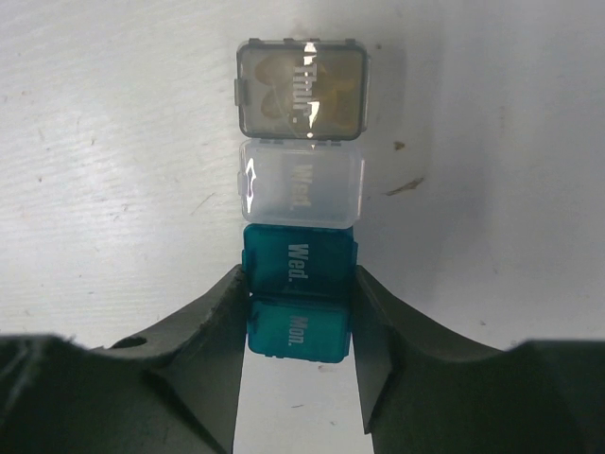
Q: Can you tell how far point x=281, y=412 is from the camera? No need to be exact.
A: 0.20 m
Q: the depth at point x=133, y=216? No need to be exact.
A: 0.17 m
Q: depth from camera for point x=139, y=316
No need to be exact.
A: 0.19 m
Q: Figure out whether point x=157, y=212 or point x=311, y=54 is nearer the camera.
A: point x=311, y=54
